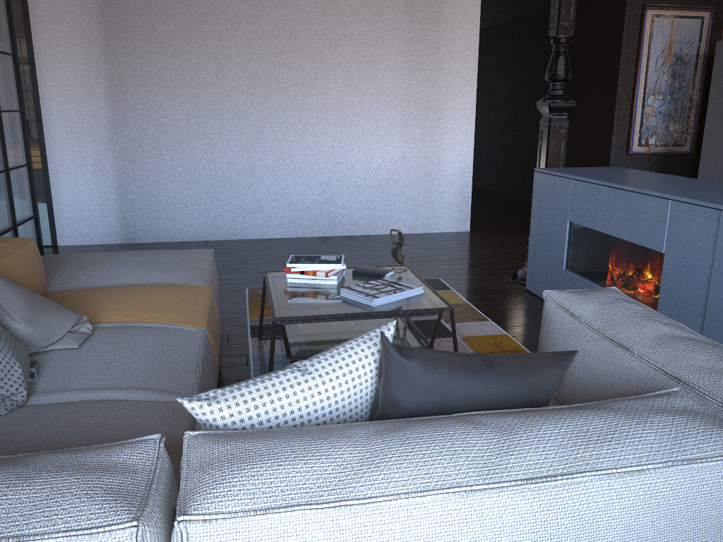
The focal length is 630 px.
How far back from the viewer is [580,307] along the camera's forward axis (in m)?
1.87

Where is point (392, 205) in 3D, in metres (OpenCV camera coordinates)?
(0.31, -0.69, 6.21)

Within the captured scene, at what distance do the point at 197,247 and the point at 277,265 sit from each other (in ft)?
3.46

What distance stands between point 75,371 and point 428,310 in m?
1.35

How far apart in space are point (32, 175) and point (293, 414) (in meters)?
4.18

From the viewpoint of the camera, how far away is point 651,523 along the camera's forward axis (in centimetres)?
105

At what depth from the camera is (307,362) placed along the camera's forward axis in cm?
129

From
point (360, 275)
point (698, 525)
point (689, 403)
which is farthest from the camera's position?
point (360, 275)

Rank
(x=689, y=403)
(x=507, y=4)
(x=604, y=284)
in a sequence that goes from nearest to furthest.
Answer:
(x=689, y=403) → (x=604, y=284) → (x=507, y=4)

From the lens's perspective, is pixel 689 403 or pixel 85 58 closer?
pixel 689 403

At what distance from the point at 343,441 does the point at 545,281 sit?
10.6 feet

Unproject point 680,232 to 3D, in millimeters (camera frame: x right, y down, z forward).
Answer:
(1423, -190, 2796)

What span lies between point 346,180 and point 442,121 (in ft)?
3.60

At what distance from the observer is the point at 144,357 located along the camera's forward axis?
2.10 meters

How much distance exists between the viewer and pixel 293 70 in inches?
225

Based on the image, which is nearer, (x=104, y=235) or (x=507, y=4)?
(x=104, y=235)

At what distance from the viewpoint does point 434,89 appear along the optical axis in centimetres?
600

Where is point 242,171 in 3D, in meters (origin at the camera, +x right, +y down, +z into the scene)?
(-1.11, -0.97, 5.84)

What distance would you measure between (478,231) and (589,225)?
9.64 ft

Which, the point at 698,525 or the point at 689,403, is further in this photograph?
the point at 689,403

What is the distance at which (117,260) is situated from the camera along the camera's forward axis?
344 centimetres

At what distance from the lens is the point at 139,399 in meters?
1.85

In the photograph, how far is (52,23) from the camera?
524 centimetres
